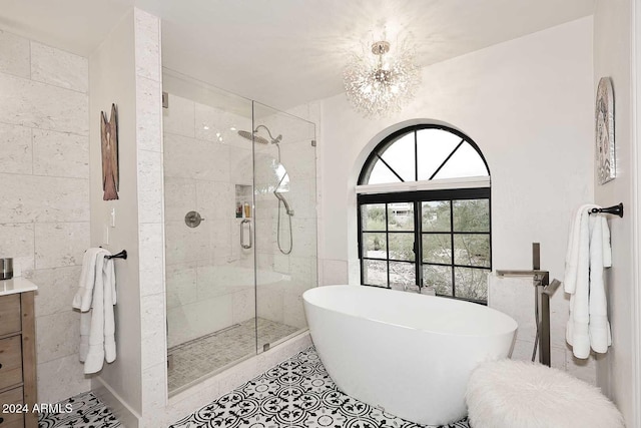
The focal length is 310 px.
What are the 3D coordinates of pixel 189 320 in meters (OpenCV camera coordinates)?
(-1.02, 0.83, 2.42)

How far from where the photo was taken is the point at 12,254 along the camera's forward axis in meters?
2.11

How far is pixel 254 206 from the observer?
293 centimetres

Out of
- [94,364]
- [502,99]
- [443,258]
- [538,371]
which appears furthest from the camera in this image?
[443,258]

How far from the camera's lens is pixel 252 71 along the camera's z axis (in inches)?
108

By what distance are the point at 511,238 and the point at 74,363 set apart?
345 cm

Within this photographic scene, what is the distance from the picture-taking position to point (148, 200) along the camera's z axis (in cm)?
192

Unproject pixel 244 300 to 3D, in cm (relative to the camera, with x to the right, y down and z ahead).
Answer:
(-69, 79, 286)

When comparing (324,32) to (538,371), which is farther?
(324,32)

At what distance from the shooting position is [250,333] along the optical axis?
282 cm

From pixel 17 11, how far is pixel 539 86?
3.41 m

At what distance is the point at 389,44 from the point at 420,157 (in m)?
1.15

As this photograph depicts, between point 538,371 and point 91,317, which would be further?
point 91,317

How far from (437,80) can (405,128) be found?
1.77 feet

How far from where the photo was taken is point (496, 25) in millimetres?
2121

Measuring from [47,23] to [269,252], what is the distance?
2.30m

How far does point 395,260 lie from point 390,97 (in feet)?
5.37

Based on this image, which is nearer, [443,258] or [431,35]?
[431,35]

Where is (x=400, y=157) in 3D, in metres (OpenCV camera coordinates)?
(0.81, -0.57, 3.16)

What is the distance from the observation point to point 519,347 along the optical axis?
7.55 feet

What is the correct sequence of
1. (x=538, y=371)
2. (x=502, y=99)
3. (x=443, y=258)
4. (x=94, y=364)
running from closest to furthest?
(x=538, y=371) < (x=94, y=364) < (x=502, y=99) < (x=443, y=258)

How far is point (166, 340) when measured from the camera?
81.0 inches

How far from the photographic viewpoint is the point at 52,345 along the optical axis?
229cm
